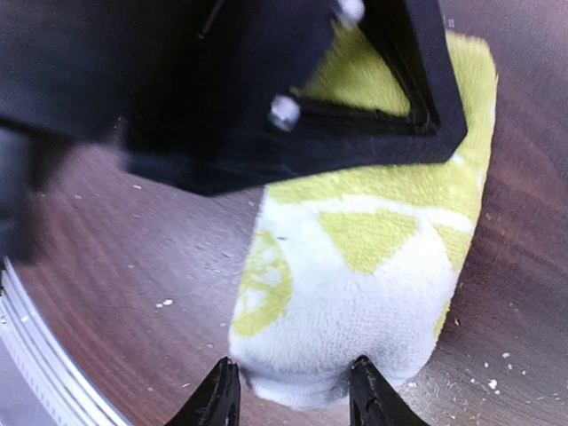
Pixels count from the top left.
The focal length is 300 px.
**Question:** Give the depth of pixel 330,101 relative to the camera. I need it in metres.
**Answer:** 0.070 metres

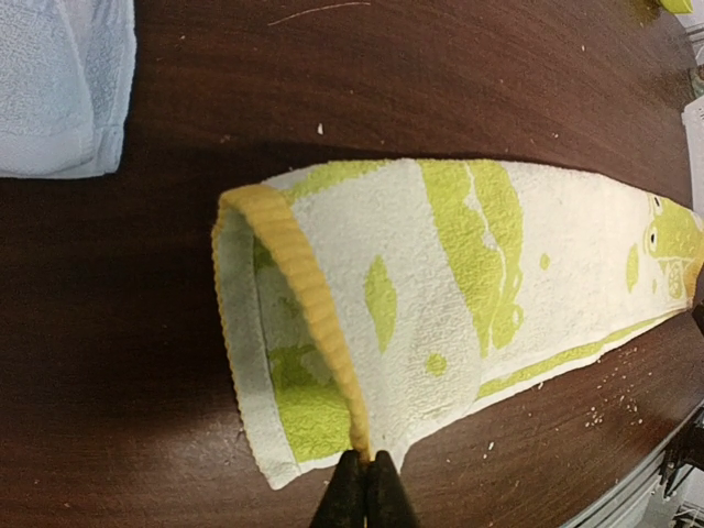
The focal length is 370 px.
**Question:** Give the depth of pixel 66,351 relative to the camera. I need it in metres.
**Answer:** 0.106 metres

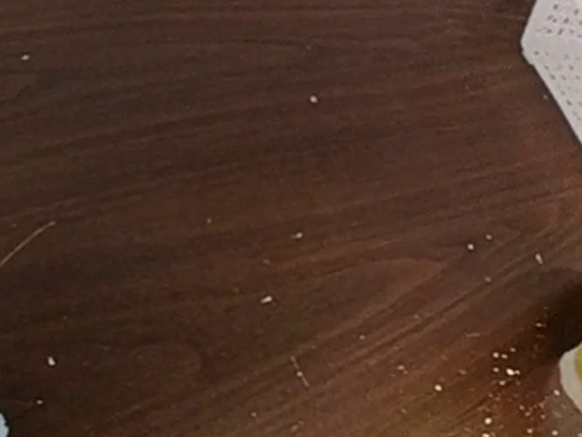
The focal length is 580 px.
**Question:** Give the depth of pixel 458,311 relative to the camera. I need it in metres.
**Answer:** 0.365 metres

